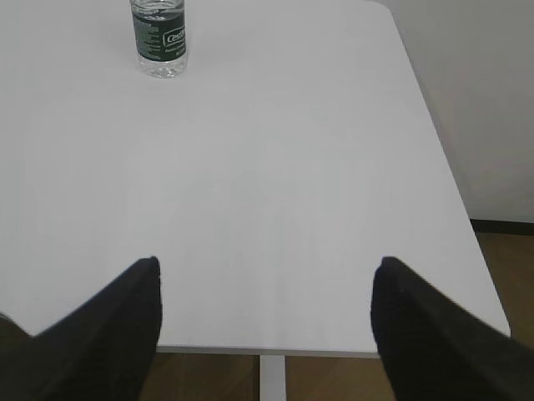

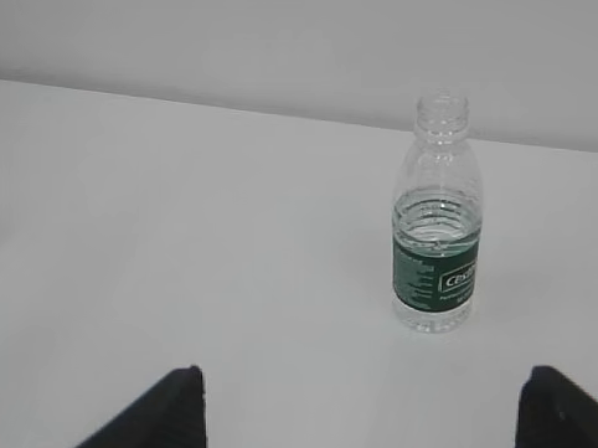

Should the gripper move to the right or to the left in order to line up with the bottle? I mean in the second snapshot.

right

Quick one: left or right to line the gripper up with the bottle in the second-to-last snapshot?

left

